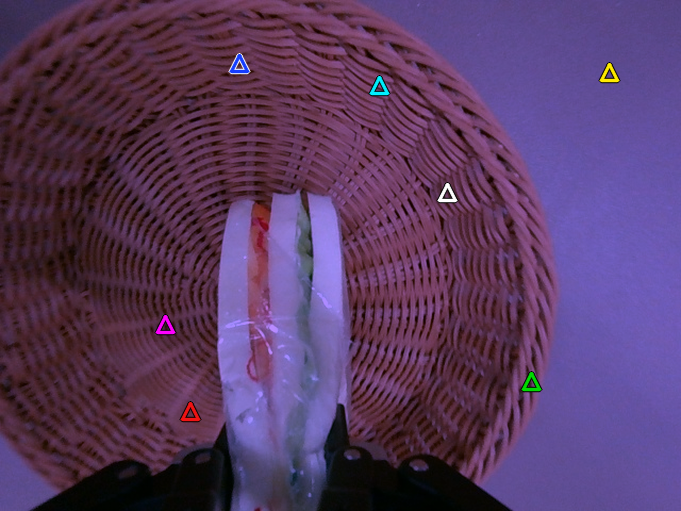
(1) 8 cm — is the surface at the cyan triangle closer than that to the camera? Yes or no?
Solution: no
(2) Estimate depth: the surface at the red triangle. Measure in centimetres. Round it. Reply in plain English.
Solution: The picture puts the surface at the red triangle at a depth of 25 cm.
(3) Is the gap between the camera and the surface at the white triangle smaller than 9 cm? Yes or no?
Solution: no
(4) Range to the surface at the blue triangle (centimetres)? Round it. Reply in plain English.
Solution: The estimated depth of the surface at the blue triangle from the camera is 19 cm.
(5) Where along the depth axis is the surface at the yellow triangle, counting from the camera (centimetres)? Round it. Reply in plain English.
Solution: The surface at the yellow triangle appears at a camera distance of 20 cm.
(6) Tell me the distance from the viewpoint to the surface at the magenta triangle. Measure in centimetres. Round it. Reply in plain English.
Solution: Seen from the camera, the surface at the magenta triangle lies at a depth of 24 cm.
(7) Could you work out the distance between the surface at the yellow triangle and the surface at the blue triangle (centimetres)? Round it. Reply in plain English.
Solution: The straight-line distance between the surface at the yellow triangle and the surface at the blue triangle is 18 cm.
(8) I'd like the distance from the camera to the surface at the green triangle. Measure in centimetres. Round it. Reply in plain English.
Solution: The estimated depth of the surface at the green triangle from the camera is 19 cm.
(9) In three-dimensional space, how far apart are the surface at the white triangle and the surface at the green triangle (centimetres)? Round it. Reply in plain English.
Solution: The distance separating the surface at the white triangle and the surface at the green triangle is roughly 10 cm.
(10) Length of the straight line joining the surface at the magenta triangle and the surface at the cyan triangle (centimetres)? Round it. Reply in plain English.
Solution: Measured in 3D, the distance from the surface at the magenta triangle to the surface at the cyan triangle is 18 cm.
